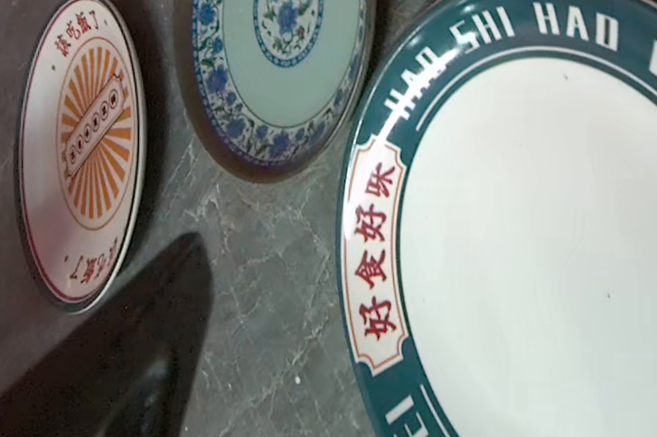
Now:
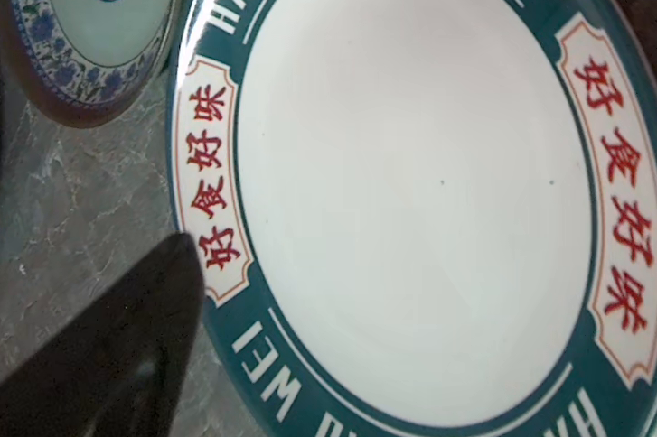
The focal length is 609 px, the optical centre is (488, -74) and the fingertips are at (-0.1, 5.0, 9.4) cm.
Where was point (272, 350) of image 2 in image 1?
[422, 428]
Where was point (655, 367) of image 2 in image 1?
out of view
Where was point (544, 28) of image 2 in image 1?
out of view
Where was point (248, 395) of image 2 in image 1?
out of view
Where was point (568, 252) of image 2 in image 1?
out of view
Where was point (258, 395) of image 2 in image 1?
out of view
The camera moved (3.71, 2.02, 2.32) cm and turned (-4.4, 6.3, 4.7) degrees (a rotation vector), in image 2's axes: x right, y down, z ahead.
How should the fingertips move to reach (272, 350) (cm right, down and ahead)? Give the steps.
Same point in image 1: (422, 428)
Lens distortion: small
Without the rotation = (422, 428) rotated by (4.4, -6.3, -4.7) degrees = (397, 366)
Shift in x = 397 - 272 = 125 px
Pixels from centre = 397 - 488 = -91 px
Depth = (focal length * move right - pixels from centre * move ahead) / shift = (609 * 3.71 - (-91) * 2.32) / 125 = (2259.39 - (-211.12)) / 125 = 2470.51 / 125 = 19.8 cm
Right of the camera ≈ -7.1 cm
Down from the camera ≈ 13.0 cm
Offset = (right, down, depth) - fingertips = (-7.1, 13.0, 19.8) - (-0.1, 5.0, 9.4) = (-7.0, 8.0, 10.4) cm
Between the fingers? no
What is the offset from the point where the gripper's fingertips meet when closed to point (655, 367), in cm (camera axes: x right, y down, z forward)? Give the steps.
Same point in image 1: out of view, so can't triangulate
Estimated depth ≈ 13.3 cm
Right of the camera ≈ 3.7 cm
Down from the camera ≈ 9.1 cm
Offset = (right, down, depth) - fingertips = (3.7, 9.1, 13.3) - (-0.1, 5.0, 9.4) = (3.8, 4.1, 3.9) cm
Between the fingers? no
